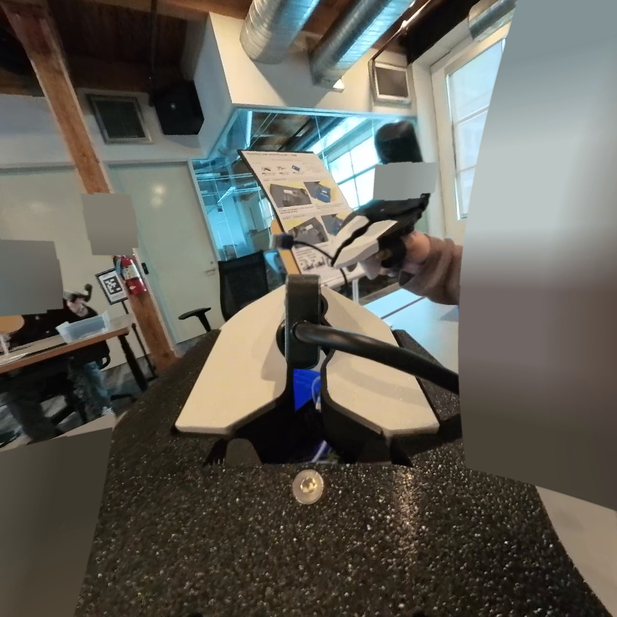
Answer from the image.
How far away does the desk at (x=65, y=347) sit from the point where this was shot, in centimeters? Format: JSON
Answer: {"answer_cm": 135.9}
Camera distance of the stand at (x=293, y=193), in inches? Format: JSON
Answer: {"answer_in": 29.1}
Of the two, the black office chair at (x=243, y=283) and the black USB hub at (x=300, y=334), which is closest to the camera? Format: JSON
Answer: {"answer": "black USB hub"}
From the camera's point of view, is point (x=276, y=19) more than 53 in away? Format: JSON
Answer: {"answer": true}
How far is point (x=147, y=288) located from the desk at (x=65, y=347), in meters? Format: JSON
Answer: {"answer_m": 1.057}
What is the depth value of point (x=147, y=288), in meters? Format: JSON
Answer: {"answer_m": 2.328}
